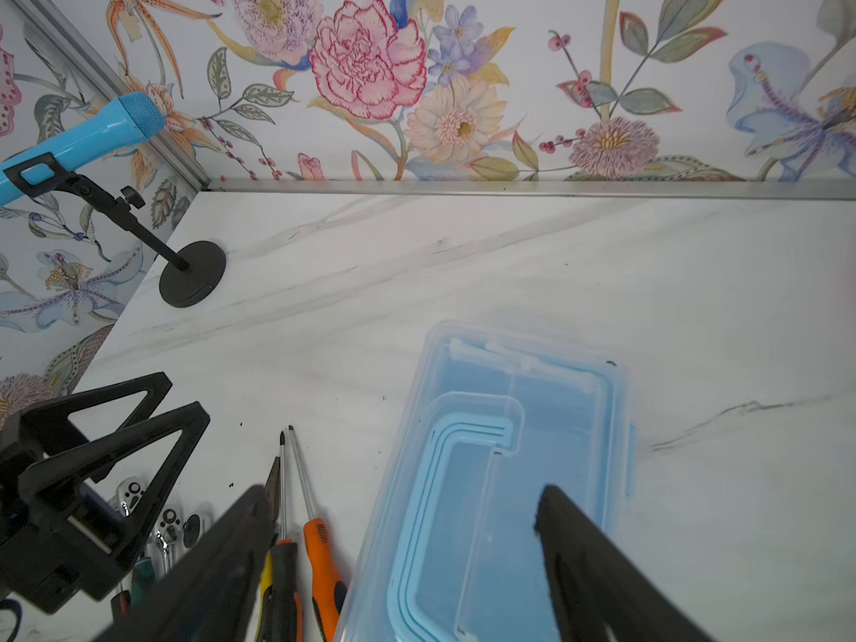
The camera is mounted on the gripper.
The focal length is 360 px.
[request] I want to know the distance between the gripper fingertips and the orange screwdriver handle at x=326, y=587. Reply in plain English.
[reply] Straight-line range from the fingertips to the orange screwdriver handle at x=326, y=587: 11.2 inches.
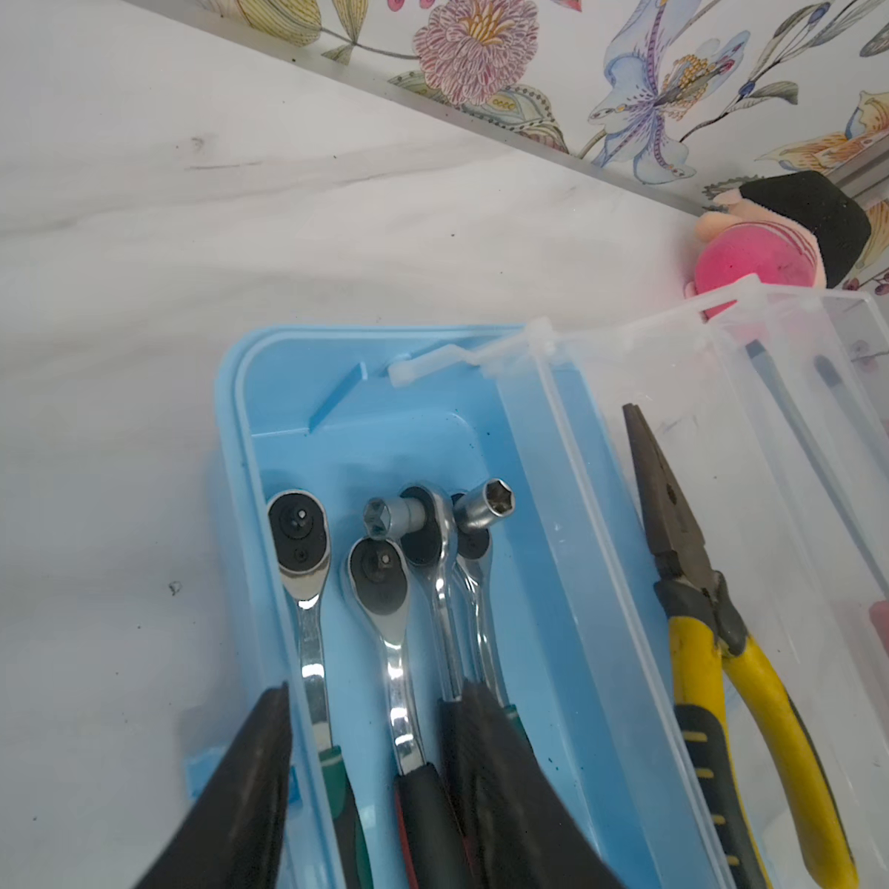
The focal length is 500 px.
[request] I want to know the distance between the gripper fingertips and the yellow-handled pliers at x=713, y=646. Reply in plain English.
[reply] Straight-line range from the fingertips to the yellow-handled pliers at x=713, y=646: 5.5 inches.
